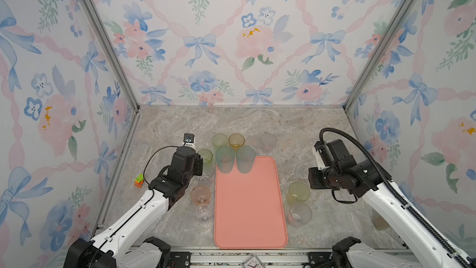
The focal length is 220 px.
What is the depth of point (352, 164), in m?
0.57
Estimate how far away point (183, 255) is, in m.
0.78
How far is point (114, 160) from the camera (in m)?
1.07
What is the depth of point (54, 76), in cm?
67.6
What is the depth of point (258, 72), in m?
1.12
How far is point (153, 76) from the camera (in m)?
1.14
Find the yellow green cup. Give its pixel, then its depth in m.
(295, 194), 0.911 m
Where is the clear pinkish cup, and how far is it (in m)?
(300, 214), 0.861 m
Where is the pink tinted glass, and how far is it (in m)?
(200, 195), 0.907 m
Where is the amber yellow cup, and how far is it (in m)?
(237, 138), 1.027 m
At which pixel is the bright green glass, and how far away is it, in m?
(207, 154), 0.965 m
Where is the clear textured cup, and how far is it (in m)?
(269, 139), 1.009 m
